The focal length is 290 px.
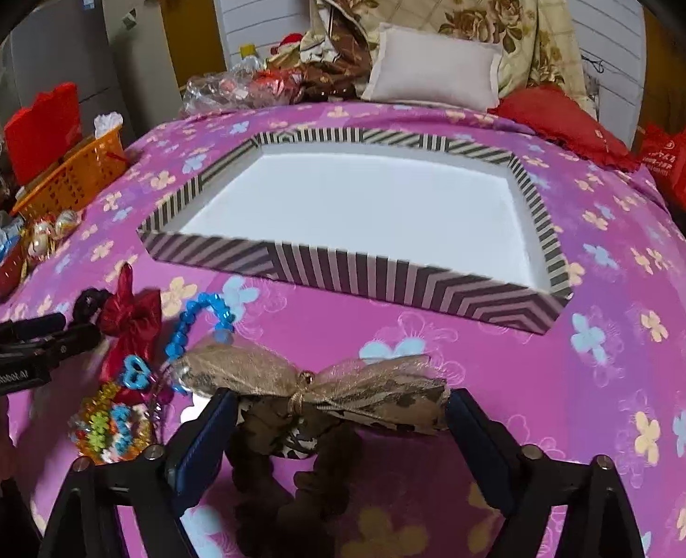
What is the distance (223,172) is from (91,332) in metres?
0.234

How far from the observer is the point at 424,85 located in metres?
0.689

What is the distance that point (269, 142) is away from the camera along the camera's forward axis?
0.360 m

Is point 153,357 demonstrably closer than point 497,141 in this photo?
Yes

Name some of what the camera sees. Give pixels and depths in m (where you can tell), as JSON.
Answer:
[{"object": "beige bow", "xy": [316, 385], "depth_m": 0.111}, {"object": "red bag", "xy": [670, 164]}, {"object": "red cushion", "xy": [558, 118]}, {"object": "pale pillow", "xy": [432, 70]}, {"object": "blue bead string", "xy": [195, 323]}]

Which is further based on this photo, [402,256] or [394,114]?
[394,114]

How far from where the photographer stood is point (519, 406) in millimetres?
122

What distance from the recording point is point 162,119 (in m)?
1.262

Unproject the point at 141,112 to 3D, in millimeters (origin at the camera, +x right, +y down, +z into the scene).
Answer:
(-1205, -1079, 1224)

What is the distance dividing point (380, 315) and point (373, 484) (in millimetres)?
96

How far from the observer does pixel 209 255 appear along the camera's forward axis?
197mm

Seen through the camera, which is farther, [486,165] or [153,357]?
[486,165]

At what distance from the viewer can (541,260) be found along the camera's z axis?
0.172 m

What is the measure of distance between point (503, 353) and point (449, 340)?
0.114 feet

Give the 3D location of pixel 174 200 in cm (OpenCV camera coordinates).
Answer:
(-16.7, -8.4, 24.6)

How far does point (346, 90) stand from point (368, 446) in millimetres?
945

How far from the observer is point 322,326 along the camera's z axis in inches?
6.65

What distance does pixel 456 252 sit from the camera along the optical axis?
20.5 cm
